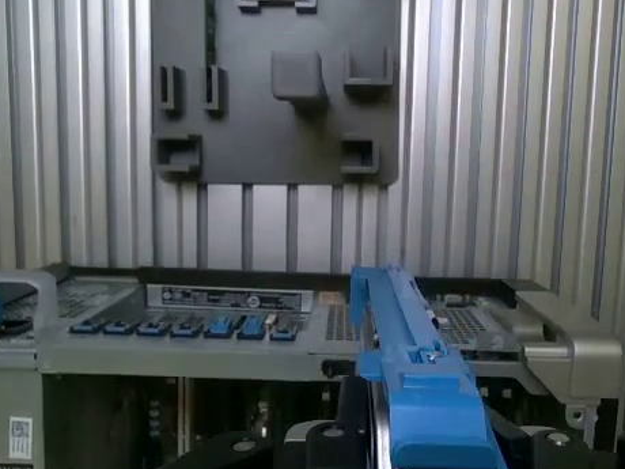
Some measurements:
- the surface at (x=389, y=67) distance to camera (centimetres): 43.3
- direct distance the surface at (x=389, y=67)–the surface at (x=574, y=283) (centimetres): 25.2
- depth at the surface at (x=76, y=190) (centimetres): 47.5
